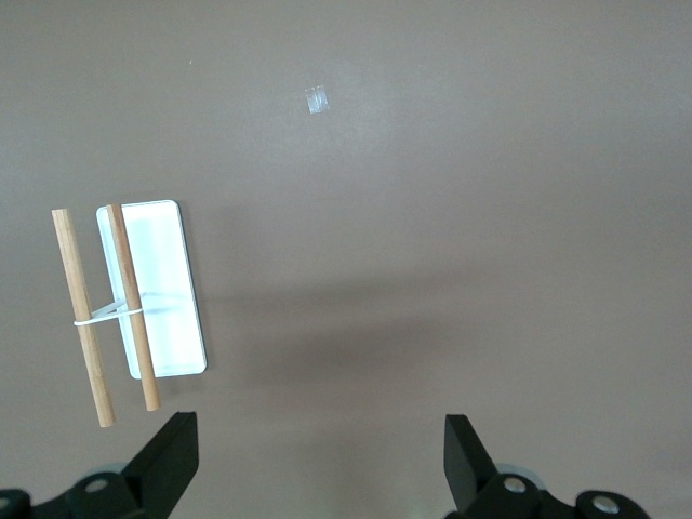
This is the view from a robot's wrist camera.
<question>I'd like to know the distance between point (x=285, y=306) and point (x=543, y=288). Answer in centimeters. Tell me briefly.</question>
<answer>Estimated: 35.4 centimeters.</answer>
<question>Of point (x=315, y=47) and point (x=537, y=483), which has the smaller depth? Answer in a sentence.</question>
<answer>Point (x=315, y=47) is nearer the lens.</answer>
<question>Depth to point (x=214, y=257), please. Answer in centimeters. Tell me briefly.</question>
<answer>Maybe 56.5 centimeters.</answer>
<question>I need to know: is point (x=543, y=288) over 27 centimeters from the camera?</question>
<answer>yep</answer>
